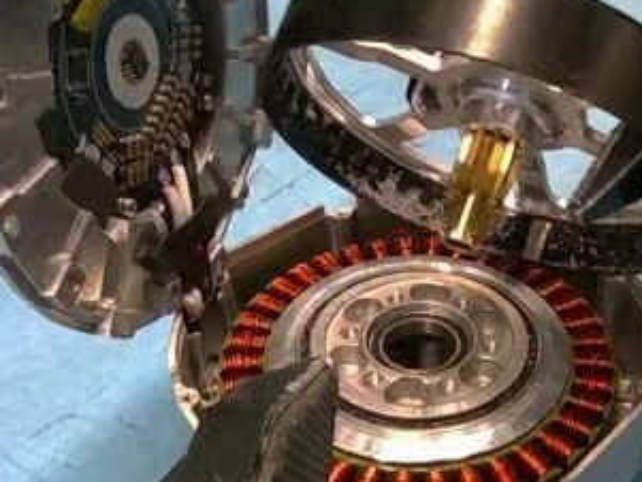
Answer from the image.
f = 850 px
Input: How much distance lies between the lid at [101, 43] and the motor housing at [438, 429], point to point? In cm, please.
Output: 8.2
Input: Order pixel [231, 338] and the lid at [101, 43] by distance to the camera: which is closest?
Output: lid at [101, 43]
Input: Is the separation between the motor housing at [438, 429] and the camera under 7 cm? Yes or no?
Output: No.
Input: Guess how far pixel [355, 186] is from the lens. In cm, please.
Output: 17.6
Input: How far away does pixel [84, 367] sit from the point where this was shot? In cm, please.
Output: 20.3
